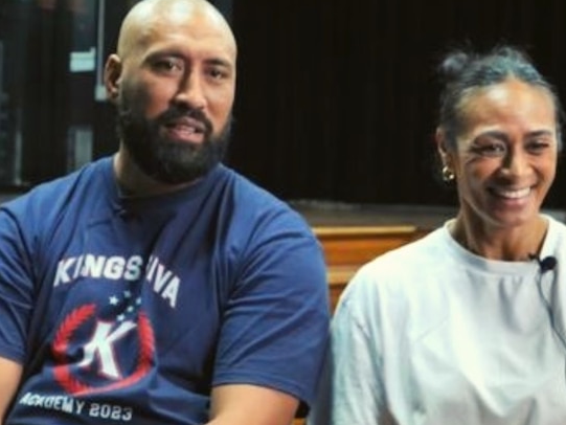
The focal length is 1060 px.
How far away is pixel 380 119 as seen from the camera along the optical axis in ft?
20.0

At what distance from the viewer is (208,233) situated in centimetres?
140

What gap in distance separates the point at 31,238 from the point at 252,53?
463 cm

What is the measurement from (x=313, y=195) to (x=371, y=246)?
2707 mm

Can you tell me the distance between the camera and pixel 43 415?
53.1 inches

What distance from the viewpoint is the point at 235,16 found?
19.2ft

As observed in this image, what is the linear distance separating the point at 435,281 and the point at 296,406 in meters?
0.24

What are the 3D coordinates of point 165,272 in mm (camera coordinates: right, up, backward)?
(-152, -78, -1370)

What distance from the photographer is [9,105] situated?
20.0 ft

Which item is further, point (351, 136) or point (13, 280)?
point (351, 136)

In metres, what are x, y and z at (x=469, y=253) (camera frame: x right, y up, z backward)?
(0.24, -0.05, -1.37)

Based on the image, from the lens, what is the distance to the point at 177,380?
1.34 metres

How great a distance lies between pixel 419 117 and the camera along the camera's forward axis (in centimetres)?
599

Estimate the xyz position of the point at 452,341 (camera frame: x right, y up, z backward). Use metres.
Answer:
(0.21, -0.16, -1.33)

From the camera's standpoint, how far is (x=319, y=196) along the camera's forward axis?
622 centimetres

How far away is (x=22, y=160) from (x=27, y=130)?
0.18 metres

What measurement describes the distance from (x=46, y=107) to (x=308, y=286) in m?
5.06

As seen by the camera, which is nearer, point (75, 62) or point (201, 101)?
point (201, 101)

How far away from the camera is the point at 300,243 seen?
1.40m

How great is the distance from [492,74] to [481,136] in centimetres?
9

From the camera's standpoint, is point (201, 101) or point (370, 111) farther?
point (370, 111)
